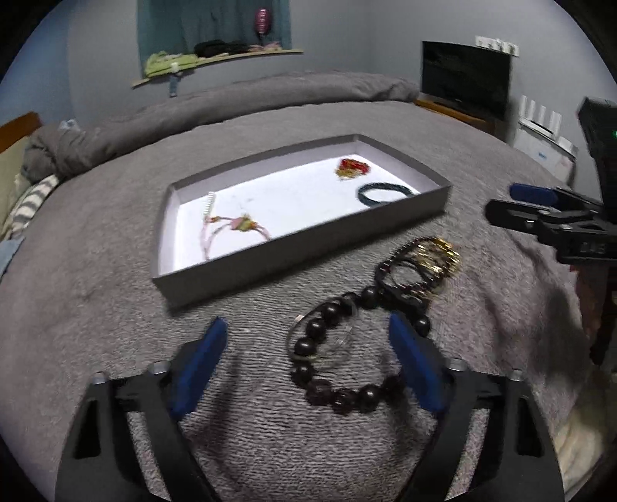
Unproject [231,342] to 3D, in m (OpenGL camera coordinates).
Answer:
(-0.050, -0.057, -0.142)

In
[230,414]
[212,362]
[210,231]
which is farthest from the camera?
[210,231]

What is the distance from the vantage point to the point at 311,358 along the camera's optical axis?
0.129m

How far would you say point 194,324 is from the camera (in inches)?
6.07

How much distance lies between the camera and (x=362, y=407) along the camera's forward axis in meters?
0.108

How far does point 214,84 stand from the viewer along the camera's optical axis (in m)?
1.636

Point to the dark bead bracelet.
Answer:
(339, 359)

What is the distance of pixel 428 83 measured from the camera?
1.235 m

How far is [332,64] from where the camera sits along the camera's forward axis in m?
1.869

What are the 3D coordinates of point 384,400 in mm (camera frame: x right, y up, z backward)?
(43, -82, -112)

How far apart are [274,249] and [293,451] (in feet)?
0.430

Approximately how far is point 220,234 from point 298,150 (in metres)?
0.177

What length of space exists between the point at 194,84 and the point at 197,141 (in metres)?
1.768

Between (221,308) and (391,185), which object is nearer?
(221,308)

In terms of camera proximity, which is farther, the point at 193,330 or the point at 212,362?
the point at 193,330

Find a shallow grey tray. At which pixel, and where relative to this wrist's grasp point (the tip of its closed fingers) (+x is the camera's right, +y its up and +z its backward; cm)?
(301,239), offset (-0.5, 4.6, -4.0)

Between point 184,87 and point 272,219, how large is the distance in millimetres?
2229

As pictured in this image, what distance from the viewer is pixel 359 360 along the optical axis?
130 millimetres

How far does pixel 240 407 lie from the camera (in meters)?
0.109
